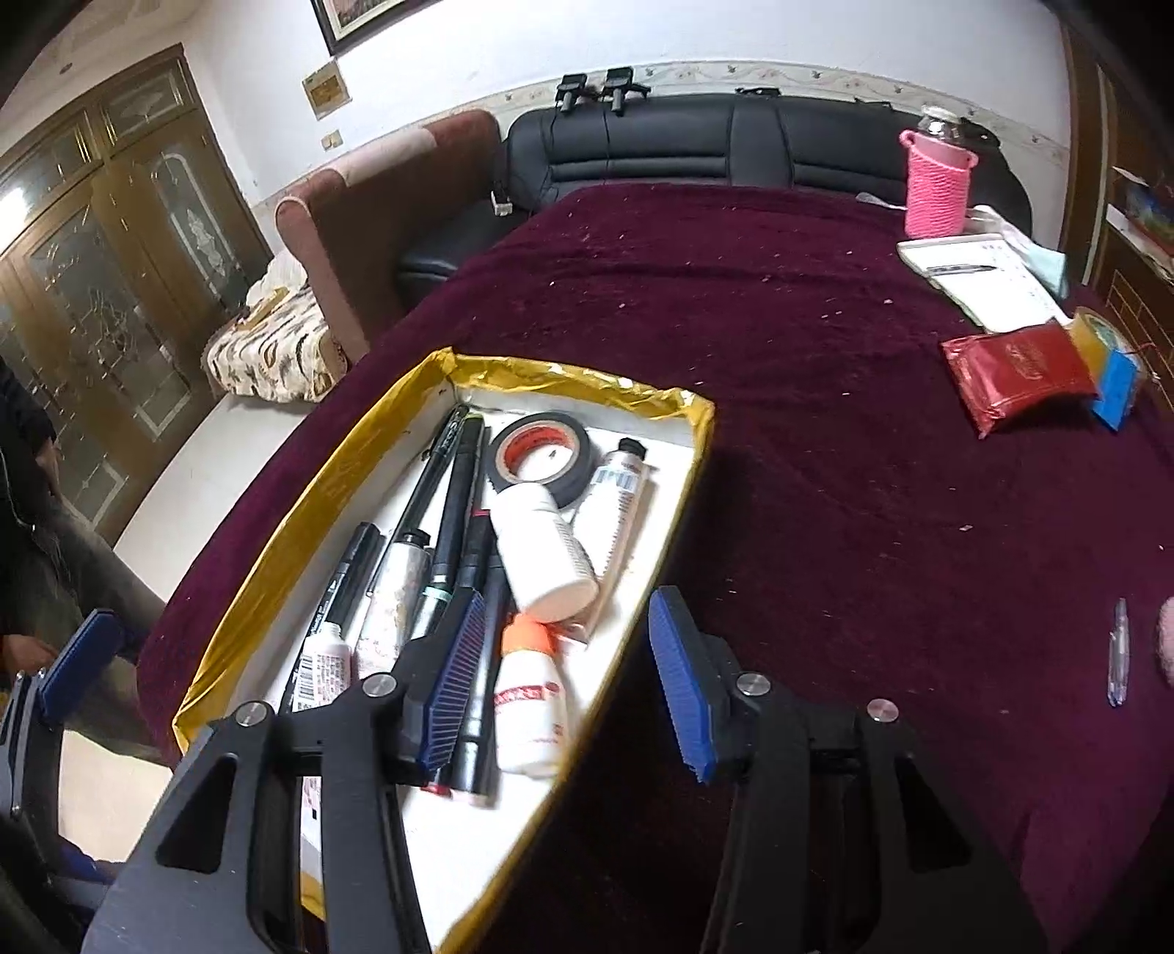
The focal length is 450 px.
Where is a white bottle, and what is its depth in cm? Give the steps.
Position in the image: (544, 551)
Endpoints: (515, 483), (566, 619)
Size in pixels = √((566 - 515)² + (619 - 483)²) = 145 px
Physical size ≈ 6.4 cm
Depth = focal length × physical size / size in pixels = 450 × 6.4 / 145 = 19.9 cm
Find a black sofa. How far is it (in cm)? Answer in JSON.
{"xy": [734, 147], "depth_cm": 100.1}
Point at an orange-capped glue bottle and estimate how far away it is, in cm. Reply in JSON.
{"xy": [529, 698], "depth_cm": 15.6}
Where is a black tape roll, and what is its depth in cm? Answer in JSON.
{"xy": [544, 456], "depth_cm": 25.9}
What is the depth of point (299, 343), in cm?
143.3
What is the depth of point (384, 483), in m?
0.27
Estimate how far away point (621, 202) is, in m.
0.55
